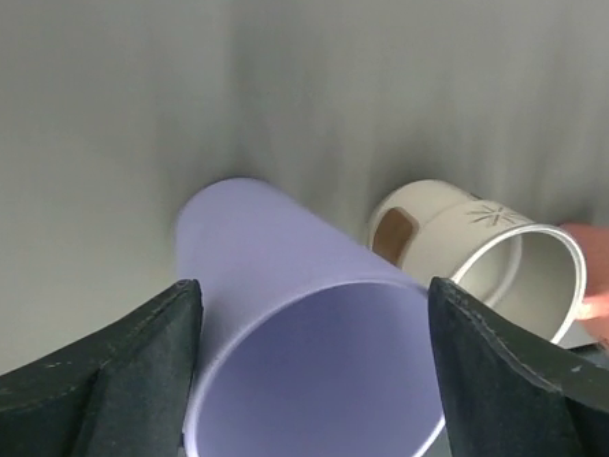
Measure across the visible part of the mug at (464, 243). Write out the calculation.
Real size: about 10.5 cm
Edge pixels: (380, 205), (582, 297)
Apparent size = sqrt((582 - 380)^2 + (297 - 205)^2) = 222 px
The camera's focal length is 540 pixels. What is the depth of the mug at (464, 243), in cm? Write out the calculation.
Distance = focal length * real size / apparent size = 540 * 10.5 / 222 = 25.5 cm
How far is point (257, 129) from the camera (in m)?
0.248
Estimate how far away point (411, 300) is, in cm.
16.2
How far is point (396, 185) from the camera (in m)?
0.285
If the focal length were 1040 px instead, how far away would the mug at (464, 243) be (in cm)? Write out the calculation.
Distance = focal length * real size / apparent size = 1040 * 10.5 / 222 = 49.2 cm
